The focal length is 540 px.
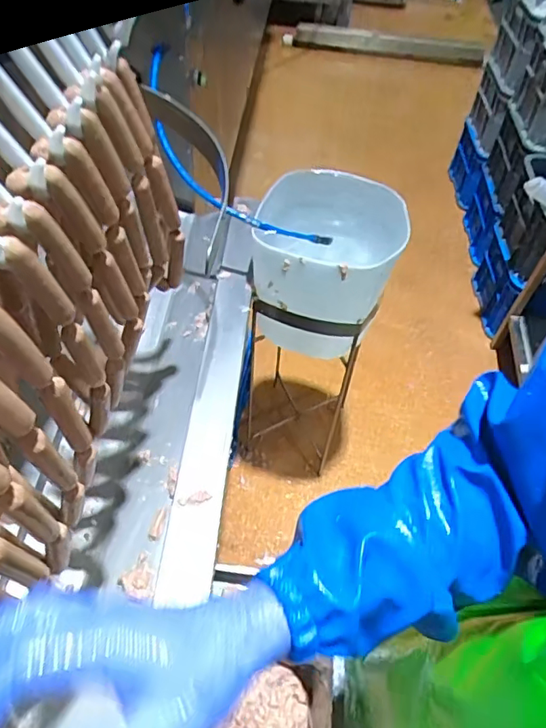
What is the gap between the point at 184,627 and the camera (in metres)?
0.292

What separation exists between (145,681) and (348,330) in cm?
84.1

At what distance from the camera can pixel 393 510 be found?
13.45 inches

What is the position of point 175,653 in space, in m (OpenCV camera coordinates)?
(-0.050, 0.150, 0.277)

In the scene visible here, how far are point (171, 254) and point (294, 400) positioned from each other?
0.880m

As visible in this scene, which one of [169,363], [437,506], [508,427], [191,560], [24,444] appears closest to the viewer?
[508,427]

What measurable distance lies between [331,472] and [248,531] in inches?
10.74

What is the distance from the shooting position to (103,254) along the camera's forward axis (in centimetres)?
55.5

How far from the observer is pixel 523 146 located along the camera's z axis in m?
1.796

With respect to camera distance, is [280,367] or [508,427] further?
[280,367]

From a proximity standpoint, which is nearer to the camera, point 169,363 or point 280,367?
point 169,363

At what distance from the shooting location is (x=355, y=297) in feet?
3.242

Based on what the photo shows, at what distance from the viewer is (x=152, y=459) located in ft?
2.825

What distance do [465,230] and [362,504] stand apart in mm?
2112

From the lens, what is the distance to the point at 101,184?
1.741 feet

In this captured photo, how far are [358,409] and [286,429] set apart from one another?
0.232 m

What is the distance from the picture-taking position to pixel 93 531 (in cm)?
80.0

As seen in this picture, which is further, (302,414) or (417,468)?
(302,414)

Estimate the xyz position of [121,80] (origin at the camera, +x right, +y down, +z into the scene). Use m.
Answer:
(-0.167, -0.312, 0.590)

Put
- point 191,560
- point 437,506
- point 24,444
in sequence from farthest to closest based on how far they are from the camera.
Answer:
point 191,560
point 24,444
point 437,506

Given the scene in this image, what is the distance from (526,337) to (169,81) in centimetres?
126.2

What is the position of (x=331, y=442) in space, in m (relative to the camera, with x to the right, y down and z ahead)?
(0.171, 0.229, 1.567)

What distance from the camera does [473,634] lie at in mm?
374
